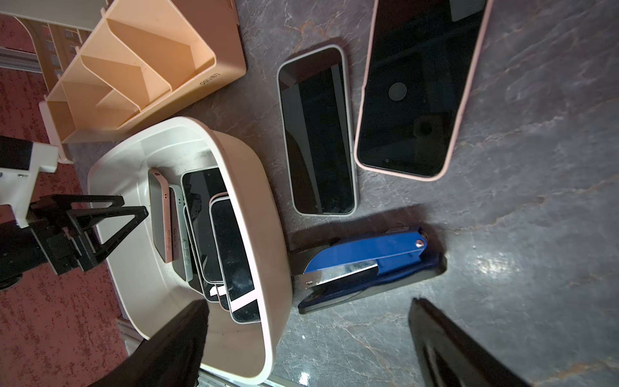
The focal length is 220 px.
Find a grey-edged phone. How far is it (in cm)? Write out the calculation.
Pixel: (241, 292)
Endpoints: (221, 196), (248, 322)
Size in the image = sqrt((248 - 221)^2 + (322 - 196)^2) = 129 px
Real size: about 15.3 cm
Depth = focal length * real size / size in the image = 220 * 15.3 / 129 = 26.1 cm
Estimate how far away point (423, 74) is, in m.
0.169
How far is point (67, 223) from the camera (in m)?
0.263
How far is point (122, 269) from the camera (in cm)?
39.6
